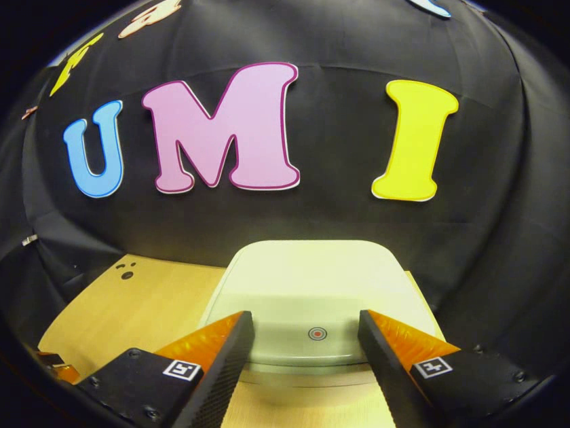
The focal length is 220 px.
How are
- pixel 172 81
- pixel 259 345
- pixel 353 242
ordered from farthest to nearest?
pixel 172 81
pixel 353 242
pixel 259 345

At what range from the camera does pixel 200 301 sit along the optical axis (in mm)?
553

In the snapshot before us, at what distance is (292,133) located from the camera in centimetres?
38.9

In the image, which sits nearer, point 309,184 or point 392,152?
point 392,152

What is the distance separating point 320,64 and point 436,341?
0.454 m

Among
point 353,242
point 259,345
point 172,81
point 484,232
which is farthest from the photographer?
point 484,232

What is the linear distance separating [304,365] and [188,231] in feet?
1.798

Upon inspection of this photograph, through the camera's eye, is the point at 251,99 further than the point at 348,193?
No

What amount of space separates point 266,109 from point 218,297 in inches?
14.17

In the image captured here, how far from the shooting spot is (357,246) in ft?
0.922

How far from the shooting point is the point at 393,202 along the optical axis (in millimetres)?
441

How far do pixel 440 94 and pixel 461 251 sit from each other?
500 millimetres

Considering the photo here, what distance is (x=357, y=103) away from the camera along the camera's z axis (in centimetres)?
33.9

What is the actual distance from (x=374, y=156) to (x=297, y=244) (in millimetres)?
254

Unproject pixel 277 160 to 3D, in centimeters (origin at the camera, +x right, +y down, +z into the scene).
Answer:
(-1.7, -12.0, 42.2)

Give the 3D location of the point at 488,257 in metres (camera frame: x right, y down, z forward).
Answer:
(0.600, 0.139, 0.418)

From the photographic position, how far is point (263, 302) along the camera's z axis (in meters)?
0.183

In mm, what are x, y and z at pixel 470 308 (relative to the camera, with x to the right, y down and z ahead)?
(598, 343, 447)

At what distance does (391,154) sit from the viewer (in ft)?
1.247

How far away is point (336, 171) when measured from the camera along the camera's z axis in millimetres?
421

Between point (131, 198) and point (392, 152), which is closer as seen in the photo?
point (392, 152)

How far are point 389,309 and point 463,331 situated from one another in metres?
0.686

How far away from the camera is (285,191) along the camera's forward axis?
461 millimetres
